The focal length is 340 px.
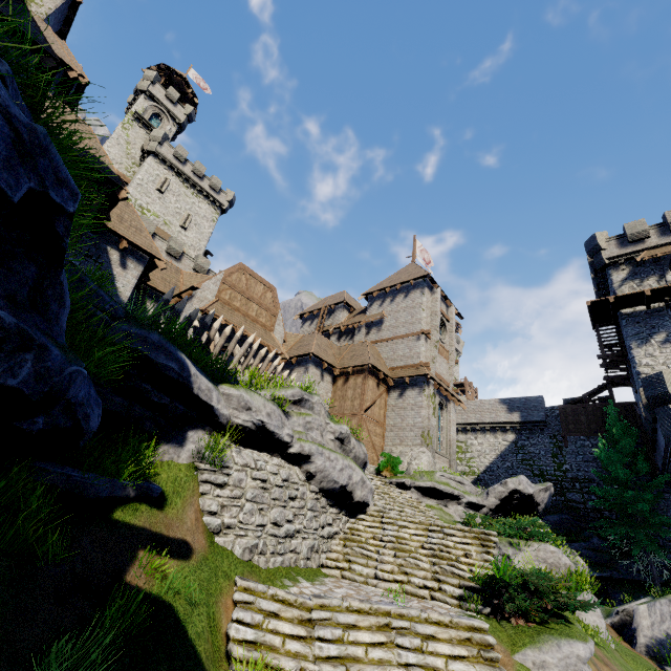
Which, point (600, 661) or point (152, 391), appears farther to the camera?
point (600, 661)

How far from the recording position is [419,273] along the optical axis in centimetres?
2981

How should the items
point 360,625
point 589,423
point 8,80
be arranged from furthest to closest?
point 589,423, point 360,625, point 8,80

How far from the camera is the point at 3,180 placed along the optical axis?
2062mm

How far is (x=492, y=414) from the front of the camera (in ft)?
118

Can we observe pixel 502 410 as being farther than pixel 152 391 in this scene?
Yes

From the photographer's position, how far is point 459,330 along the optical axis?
7381cm

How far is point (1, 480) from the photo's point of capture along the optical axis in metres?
4.07

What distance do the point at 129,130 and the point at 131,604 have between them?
5052cm

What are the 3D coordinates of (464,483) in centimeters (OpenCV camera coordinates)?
(833, 955, 2159)

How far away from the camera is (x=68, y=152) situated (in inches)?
146

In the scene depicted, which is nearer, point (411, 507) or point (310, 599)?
point (310, 599)

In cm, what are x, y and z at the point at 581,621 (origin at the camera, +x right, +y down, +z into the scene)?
(960, 1115, 1309)

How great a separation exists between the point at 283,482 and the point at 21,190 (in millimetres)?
9092

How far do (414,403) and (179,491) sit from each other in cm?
1938

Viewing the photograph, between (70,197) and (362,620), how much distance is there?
28.7ft

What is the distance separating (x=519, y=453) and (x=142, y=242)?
3616 centimetres

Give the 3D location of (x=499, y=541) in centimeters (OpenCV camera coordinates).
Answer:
(558, 701, 1141)

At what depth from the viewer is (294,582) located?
8.43m

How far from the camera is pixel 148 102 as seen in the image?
4266 cm

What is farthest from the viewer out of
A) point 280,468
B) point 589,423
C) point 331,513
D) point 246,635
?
point 589,423

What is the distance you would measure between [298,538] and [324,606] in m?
2.80

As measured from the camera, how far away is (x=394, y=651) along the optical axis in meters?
6.61
